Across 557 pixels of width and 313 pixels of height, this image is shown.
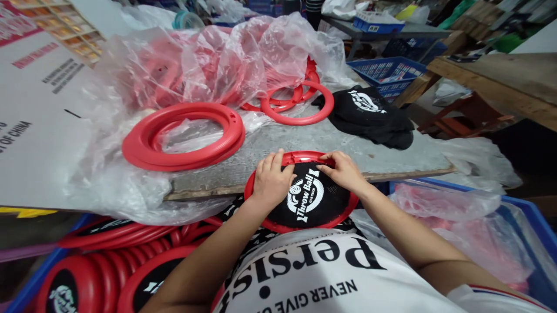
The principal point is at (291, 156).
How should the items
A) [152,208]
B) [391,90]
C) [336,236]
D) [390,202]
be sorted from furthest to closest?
[391,90] → [152,208] → [390,202] → [336,236]

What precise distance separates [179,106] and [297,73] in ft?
1.461

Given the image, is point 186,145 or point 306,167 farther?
point 186,145

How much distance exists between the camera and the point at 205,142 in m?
0.437

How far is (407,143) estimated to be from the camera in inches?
18.09

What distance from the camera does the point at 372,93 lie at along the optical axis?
1253 millimetres

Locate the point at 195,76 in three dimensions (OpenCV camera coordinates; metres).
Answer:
(-0.303, -0.334, 0.432)

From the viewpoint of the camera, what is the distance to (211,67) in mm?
475

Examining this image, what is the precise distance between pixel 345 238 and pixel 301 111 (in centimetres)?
54.3

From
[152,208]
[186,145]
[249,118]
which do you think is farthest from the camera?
[249,118]

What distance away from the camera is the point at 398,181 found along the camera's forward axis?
0.722 meters

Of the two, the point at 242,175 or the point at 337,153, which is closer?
the point at 337,153

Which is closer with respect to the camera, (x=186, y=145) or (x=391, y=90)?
(x=186, y=145)

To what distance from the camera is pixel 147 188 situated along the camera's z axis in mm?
323

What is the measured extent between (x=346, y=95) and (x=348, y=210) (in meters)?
0.518

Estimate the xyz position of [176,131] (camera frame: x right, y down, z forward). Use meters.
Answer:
(-0.364, -0.103, 0.434)

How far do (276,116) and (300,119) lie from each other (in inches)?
3.58

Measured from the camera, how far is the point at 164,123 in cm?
42.1

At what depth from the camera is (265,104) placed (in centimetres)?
54.0

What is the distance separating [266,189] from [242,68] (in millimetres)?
530

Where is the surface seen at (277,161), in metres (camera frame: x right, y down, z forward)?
(-0.030, 0.014, 0.305)

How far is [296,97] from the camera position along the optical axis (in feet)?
1.879

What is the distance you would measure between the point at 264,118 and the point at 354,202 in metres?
0.459
